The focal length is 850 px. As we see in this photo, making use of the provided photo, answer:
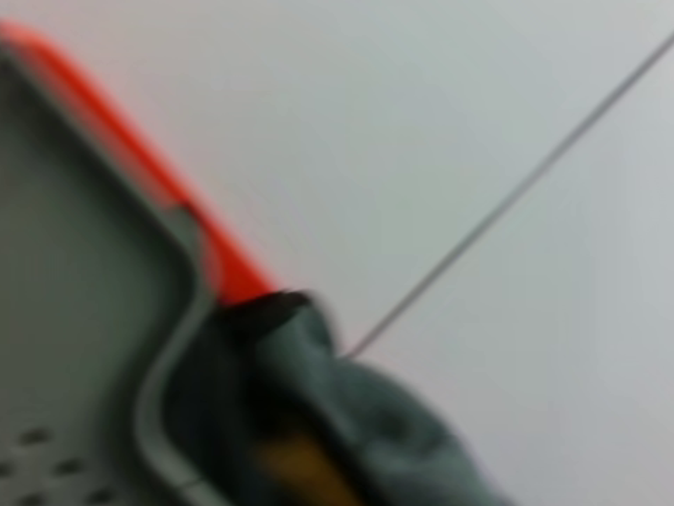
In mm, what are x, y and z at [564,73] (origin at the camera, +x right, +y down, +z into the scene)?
(136, -108, 507)

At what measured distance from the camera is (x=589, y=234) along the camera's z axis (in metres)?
0.513

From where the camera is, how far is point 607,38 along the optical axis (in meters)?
0.517

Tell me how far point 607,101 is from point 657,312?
0.135 meters

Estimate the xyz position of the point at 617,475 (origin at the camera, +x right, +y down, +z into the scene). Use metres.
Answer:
(0.172, 0.137, 0.527)

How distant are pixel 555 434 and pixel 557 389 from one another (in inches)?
1.05

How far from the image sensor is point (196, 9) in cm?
43.4

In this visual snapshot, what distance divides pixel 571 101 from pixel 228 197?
21.7 cm

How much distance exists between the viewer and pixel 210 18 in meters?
0.437

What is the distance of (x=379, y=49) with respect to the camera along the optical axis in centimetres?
46.9

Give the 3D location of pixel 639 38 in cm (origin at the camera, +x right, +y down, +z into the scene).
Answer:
(18.7, -13.3, 52.5)

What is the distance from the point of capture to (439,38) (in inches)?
18.95

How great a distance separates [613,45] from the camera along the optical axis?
51.8cm

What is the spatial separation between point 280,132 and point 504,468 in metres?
0.235

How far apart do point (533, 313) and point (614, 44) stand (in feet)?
0.570

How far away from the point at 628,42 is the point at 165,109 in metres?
0.287

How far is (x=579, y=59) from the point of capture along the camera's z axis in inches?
20.10

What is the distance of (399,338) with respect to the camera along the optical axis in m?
0.473
